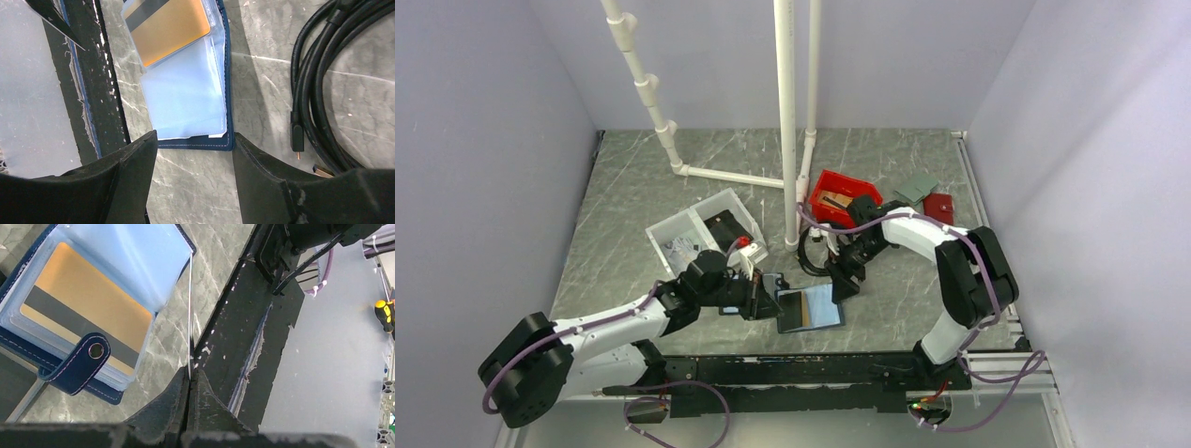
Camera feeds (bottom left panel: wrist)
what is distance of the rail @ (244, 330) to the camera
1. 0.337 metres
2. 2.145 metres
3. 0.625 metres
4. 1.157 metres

1. 0.337 metres

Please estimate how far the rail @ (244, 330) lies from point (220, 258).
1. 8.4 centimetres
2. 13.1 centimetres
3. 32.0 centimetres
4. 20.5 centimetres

1. 8.4 centimetres

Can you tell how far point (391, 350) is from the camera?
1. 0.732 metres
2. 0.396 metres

1. 0.732 metres

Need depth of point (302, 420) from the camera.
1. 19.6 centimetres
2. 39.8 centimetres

2. 39.8 centimetres

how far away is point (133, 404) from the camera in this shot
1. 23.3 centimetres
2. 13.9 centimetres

1. 23.3 centimetres

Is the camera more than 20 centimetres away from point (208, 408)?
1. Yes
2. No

2. No

